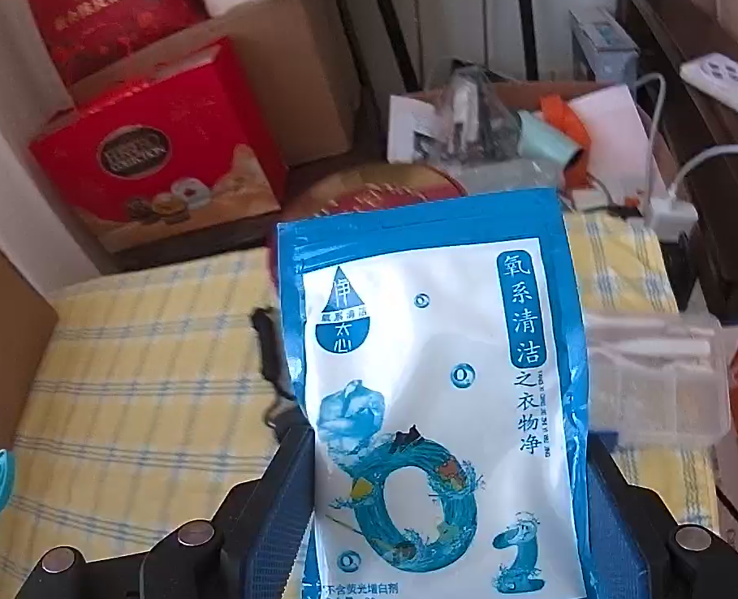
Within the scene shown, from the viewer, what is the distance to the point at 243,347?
300 mm

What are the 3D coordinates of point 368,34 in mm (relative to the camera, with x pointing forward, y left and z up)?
(861, 16, 505)

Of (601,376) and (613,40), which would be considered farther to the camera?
(613,40)

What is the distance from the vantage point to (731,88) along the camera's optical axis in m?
0.357

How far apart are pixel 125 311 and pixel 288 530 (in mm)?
318

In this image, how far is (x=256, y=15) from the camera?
0.563m

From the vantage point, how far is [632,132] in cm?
58.8

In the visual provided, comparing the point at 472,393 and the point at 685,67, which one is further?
the point at 685,67

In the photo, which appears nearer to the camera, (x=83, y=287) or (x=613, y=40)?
(x=83, y=287)

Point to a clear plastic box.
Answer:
(652, 377)

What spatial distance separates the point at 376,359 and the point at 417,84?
0.835 metres

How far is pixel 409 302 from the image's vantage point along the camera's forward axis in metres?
0.124

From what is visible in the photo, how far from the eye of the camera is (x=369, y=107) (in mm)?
850

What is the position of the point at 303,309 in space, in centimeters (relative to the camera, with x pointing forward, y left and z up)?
(13.4, 1.8, -0.3)

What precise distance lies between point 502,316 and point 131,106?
1.989 ft

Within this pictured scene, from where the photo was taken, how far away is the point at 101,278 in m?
0.397

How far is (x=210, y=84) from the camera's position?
0.537 meters

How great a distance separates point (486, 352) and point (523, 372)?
0.033 feet
